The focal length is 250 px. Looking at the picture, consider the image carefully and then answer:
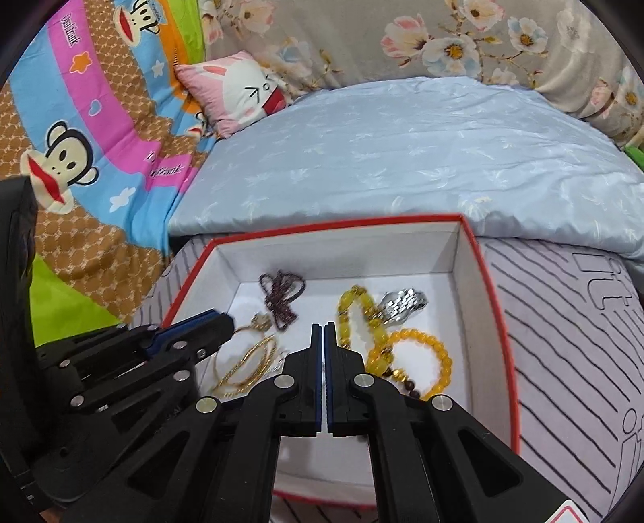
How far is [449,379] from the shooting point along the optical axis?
0.14m

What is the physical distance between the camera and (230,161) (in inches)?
18.44

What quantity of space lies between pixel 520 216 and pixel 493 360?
17.0 centimetres

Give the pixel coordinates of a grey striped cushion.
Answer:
[571,342]

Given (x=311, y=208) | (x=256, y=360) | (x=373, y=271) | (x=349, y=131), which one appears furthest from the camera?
(x=349, y=131)

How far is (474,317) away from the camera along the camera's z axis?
0.478 ft

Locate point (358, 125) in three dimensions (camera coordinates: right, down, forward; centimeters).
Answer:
(7.0, -29.5, 44.4)

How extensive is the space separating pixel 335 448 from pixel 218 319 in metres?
0.11

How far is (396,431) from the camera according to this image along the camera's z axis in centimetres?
5.4

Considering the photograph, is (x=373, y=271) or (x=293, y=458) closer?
(x=293, y=458)

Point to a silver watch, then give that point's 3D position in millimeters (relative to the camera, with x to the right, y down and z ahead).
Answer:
(402, 303), at (61, 25, 185)

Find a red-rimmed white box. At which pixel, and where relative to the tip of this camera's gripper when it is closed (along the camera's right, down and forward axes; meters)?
(495, 322), offset (0.092, -0.009, -0.019)

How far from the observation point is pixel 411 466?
0.04 meters

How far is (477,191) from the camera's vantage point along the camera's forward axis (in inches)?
8.61

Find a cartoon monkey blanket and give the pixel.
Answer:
(81, 141)

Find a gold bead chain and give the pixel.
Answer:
(245, 362)

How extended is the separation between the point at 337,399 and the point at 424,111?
61.3 centimetres

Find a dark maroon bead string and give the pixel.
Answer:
(279, 295)

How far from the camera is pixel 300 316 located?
0.718 feet

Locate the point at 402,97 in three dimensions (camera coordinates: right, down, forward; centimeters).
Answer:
(23.6, -51.7, 58.6)

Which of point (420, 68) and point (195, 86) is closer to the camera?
point (195, 86)

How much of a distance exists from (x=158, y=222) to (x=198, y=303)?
25.9cm

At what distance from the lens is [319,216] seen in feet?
0.86
